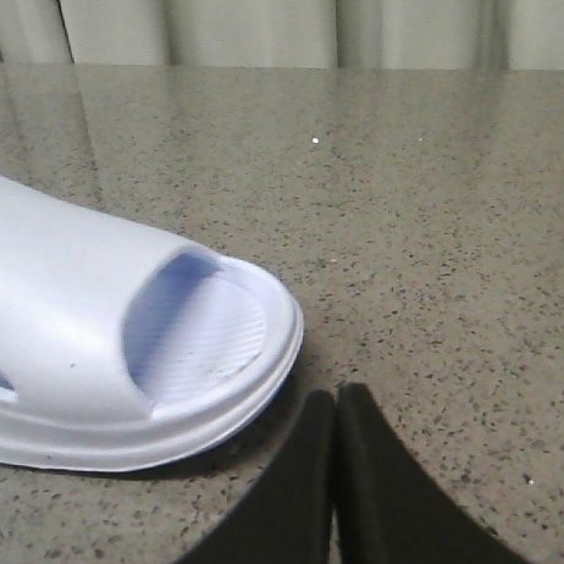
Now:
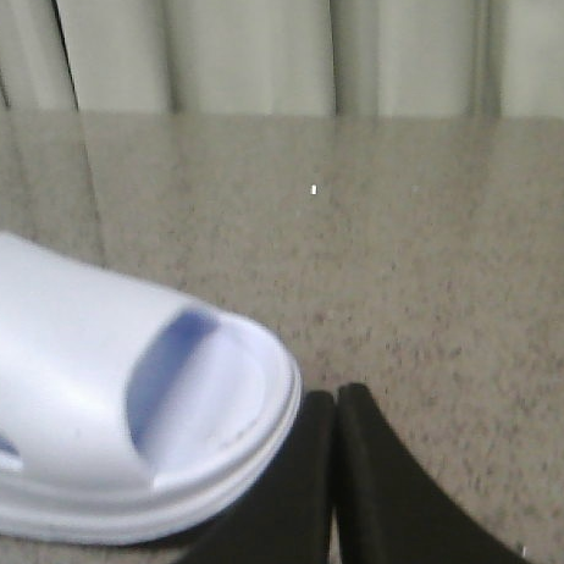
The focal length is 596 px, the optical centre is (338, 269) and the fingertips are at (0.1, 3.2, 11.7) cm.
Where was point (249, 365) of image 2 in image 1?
[250, 305]
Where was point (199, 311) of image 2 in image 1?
[198, 255]
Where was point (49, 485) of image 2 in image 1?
[45, 416]
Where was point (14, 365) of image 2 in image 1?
[7, 301]
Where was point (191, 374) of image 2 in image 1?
[189, 312]
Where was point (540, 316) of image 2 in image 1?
[548, 262]
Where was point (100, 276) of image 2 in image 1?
[96, 219]
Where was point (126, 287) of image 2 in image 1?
[122, 230]
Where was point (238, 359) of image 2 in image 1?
[239, 300]
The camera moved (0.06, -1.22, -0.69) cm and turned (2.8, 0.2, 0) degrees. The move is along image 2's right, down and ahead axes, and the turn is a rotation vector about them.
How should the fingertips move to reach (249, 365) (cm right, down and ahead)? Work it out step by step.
Same point in image 1: (250, 305)
Lens distortion: small
With the camera's turn undone = (250, 305) rotated by (-2.8, -0.2, 0) degrees = (248, 334)
Shift in y = 334 - 365 = -31 px
Pixels from centre = 334 - 269 = 65 px
Depth = (focal length * move down - pixels from centre * move ahead) / shift = (596 * (-1.22) - 65 * (-0.69)) / (-31) = (-727.12 - (-44.85)) / (-31) = -682.27 / (-31) = 22.0 cm
Right of the camera = (x - centre x) * depth / focal length = (249 - 338) * 22.0 / 596 = -3.3 cm
Down from the camera = (y - centre y) * depth / focal length = (365 - 269) * 22.0 / 596 = 3.5 cm
From the fingertips = (right, down, depth) - fingertips = (-3.3, 3.5, 22.0) - (0.1, 3.2, 11.7) = (-3.4, 0.3, 10.3) cm
Between the fingers? no
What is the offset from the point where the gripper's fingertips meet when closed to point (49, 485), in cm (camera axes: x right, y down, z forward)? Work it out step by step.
Same point in image 1: (45, 416)
Lens distortion: small
With the camera's turn undone = (45, 416) rotated by (-2.8, -0.2, 0) degrees = (38, 448)
Shift in y = 448 - 485 = -37 px
Pixels from centre = 448 - 269 = 179 px
Depth = (focal length * move down - pixels from centre * move ahead) / shift = (596 * (-1.22) - 179 * (-0.69)) / (-37) = (-727.12 - (-123.51)) / (-37) = -603.61 / (-37) = 16.3 cm
Right of the camera = (x - centre x) * depth / focal length = (49 - 338) * 16.3 / 596 = -7.9 cm
Down from the camera = (y - centre y) * depth / focal length = (485 - 269) * 16.3 / 596 = 5.9 cm
From the fingertips = (right, down, depth) - fingertips = (-7.9, 5.9, 16.3) - (0.1, 3.2, 11.7) = (-8.0, 2.7, 4.6) cm
Between the fingers? no
